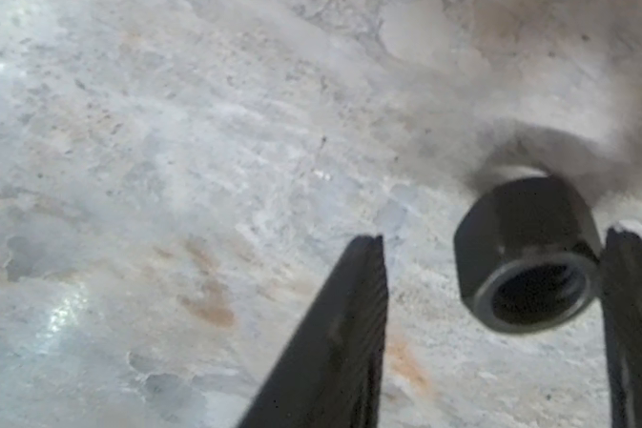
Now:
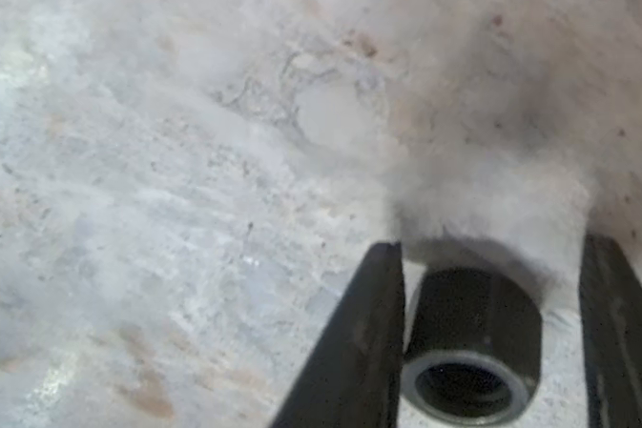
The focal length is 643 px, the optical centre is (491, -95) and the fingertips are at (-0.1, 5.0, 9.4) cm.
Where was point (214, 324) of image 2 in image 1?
[280, 236]
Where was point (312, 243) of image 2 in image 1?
[385, 157]
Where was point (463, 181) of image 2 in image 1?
[542, 95]
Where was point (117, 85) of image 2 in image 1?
out of view
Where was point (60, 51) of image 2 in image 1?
out of view
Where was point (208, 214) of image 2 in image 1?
[281, 129]
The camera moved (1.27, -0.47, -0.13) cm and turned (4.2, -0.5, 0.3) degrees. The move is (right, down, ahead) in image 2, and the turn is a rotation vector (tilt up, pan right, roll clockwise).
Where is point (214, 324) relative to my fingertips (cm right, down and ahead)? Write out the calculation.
In image 1: (280, 236)
Lens distortion: small
Corrected for the turn = (280, 236) rotated by (-4.2, 0.5, -0.3) degrees = (279, 298)
Shift in x = 279 - 214 = 65 px
Pixels from centre = 279 - 491 = -212 px
Depth = (focal length * move right - pixels from centre * move ahead) / shift = (643 * 1.27 - (-212) * (-0.13)) / 65 = (816.61 - 27.56) / 65 = 789.05 / 65 = 12.1 cm
Right of the camera: about -5.2 cm
Down from the camera: about 7.4 cm
Offset = (right, down, depth) - fingertips = (-5.2, 7.4, 12.1) - (-0.1, 5.0, 9.4) = (-5.1, 2.4, 2.7) cm
If I closed now, would that point be between the fingertips? no
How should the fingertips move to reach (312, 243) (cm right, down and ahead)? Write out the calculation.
In image 1: (385, 157)
Lens distortion: small
Corrected for the turn = (385, 157) rotated by (-4.2, 0.5, -0.3) degrees = (389, 213)
Shift in x = 389 - 312 = 77 px
Pixels from centre = 389 - 491 = -102 px
Depth = (focal length * move right - pixels from centre * move ahead) / shift = (643 * 1.27 - (-102) * (-0.13)) / 77 = (816.61 - 13.26) / 77 = 803.35 / 77 = 10.4 cm
Right of the camera: about -2.9 cm
Down from the camera: about 5.1 cm
Offset = (right, down, depth) - fingertips = (-2.9, 5.1, 10.4) - (-0.1, 5.0, 9.4) = (-2.8, 0.1, 1.0) cm
If I closed now, would that point be between the fingertips? maybe
